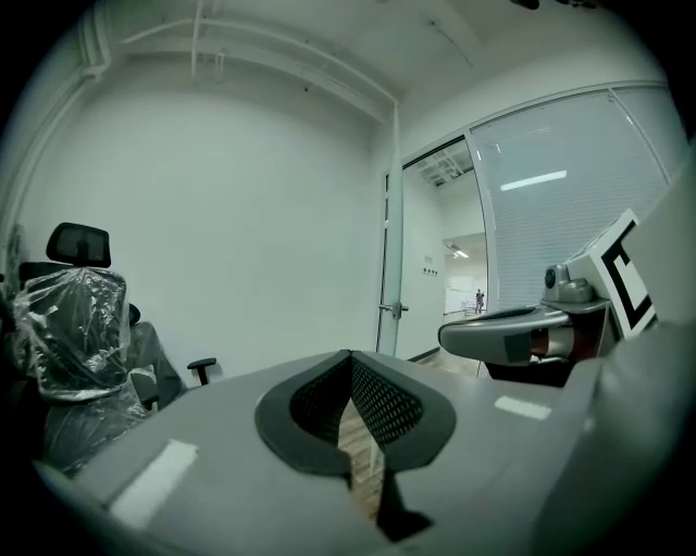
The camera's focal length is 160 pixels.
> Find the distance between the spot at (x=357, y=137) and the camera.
1.61 m
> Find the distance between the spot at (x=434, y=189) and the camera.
2.51 m
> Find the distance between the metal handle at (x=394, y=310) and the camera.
0.63 m
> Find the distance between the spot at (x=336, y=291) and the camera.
1.45 m
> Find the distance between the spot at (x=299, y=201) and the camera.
1.26 m
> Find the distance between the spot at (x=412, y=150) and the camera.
1.23 m
